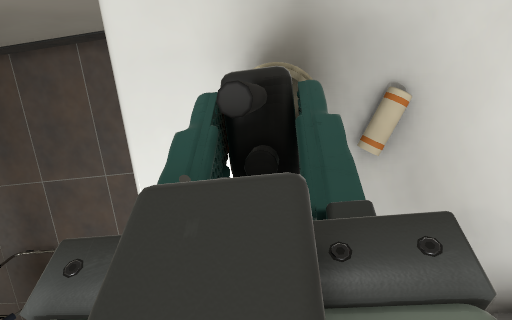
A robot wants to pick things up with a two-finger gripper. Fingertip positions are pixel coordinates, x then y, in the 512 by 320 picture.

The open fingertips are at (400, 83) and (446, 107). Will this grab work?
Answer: No

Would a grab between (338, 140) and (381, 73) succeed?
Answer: No

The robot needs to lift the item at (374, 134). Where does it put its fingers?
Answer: [[361, 111], [401, 130]]

